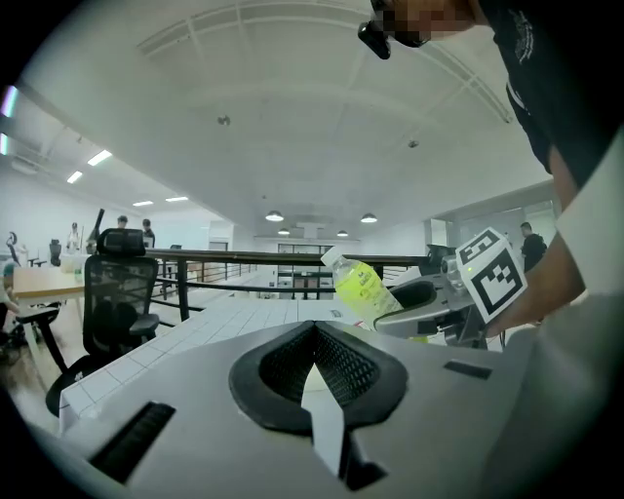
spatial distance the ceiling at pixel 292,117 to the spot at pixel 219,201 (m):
2.76
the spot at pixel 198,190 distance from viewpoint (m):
2.60
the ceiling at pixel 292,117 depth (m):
2.16
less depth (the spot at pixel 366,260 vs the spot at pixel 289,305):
spot at pixel 289,305
